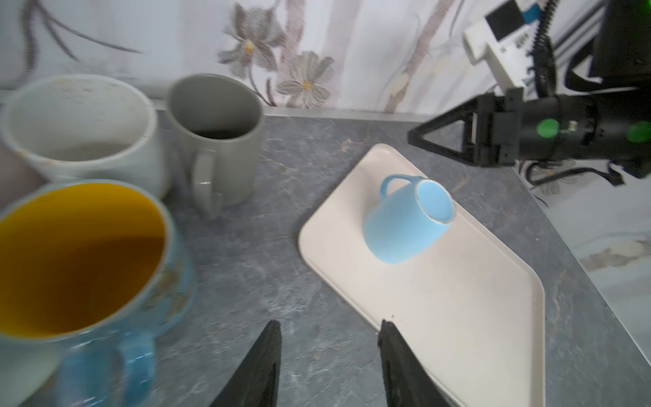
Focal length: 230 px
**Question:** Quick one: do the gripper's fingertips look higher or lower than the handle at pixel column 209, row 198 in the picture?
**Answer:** Lower.

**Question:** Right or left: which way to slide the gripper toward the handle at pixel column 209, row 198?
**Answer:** Left.

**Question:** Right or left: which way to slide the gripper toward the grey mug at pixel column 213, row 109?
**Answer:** Left.

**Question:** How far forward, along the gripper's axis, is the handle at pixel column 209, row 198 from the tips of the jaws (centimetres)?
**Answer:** 11.5 centimetres.

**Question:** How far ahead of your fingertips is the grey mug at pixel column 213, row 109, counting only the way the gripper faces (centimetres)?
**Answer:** 18.7 centimetres.

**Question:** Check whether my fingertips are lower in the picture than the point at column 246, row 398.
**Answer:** No.

